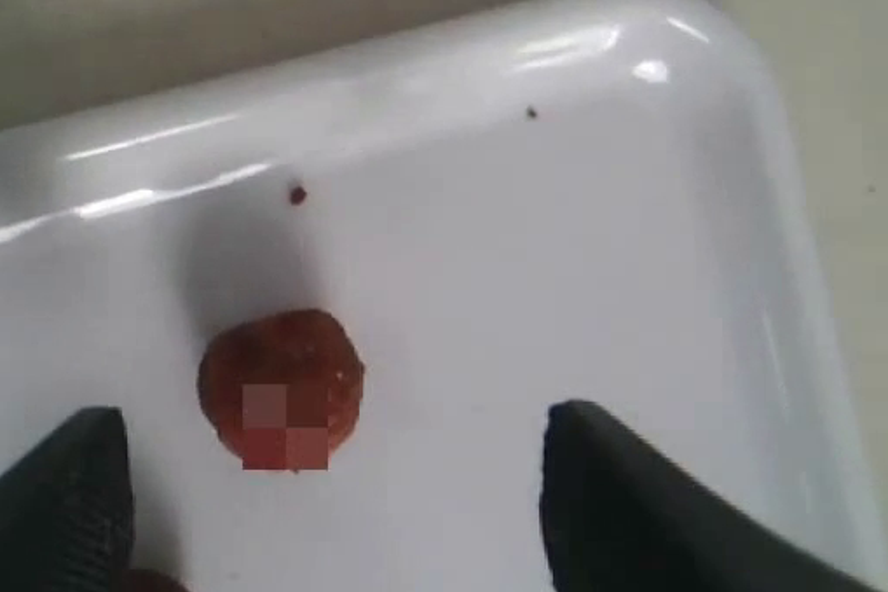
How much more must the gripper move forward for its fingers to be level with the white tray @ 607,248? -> 5.3 cm
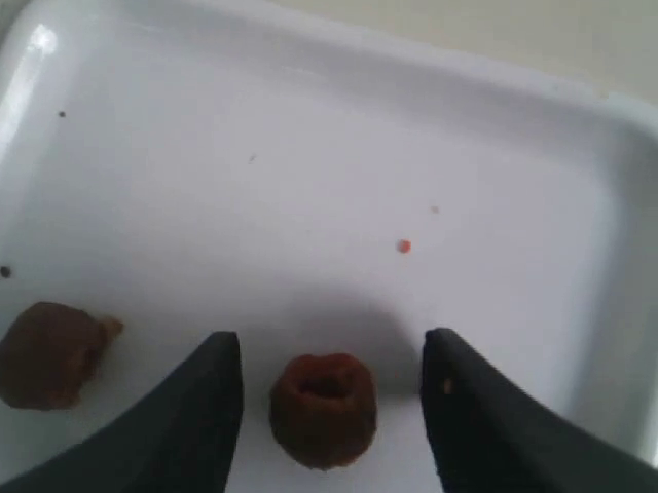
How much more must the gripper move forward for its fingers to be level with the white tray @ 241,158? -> 4.0 cm
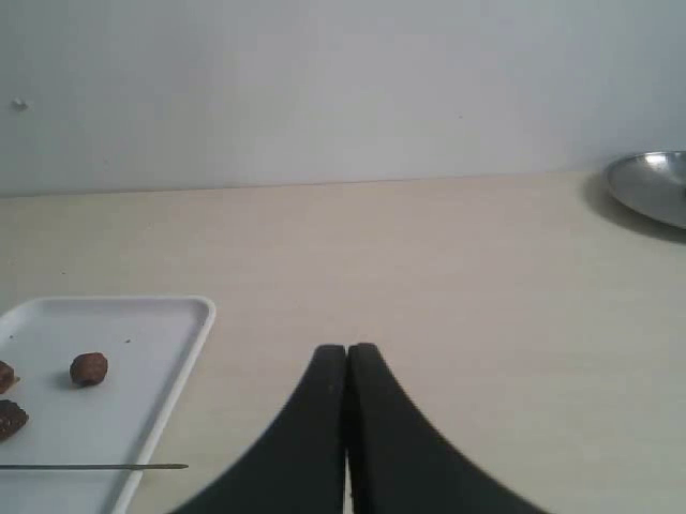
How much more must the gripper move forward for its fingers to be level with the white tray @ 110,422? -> 19.9 cm
